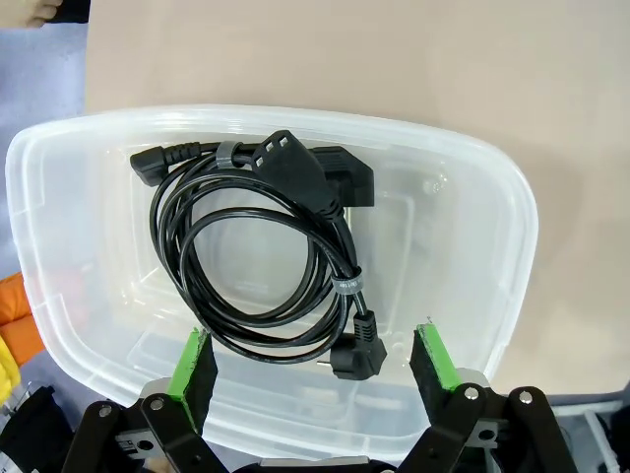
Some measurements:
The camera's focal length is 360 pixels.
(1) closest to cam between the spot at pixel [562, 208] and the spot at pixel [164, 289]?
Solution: spot at pixel [562, 208]
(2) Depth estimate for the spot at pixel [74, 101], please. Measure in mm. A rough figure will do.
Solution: 1245
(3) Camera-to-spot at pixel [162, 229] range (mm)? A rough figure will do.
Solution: 263
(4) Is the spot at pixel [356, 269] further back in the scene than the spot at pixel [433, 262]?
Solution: No
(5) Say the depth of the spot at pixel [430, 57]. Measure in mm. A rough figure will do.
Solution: 215
